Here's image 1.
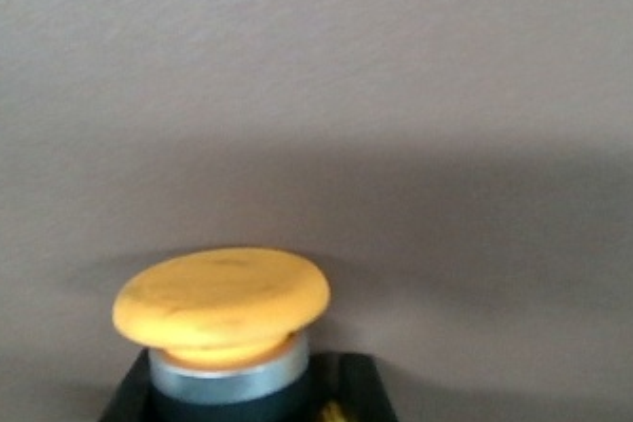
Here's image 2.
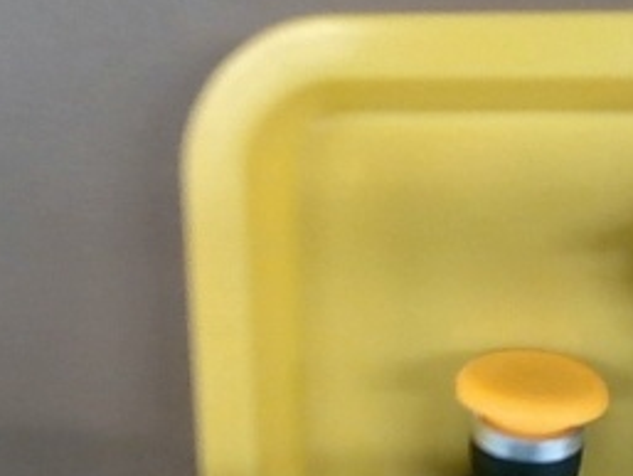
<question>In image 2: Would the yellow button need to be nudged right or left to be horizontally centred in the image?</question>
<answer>Left</answer>
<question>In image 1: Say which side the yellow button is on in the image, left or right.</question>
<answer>Left</answer>
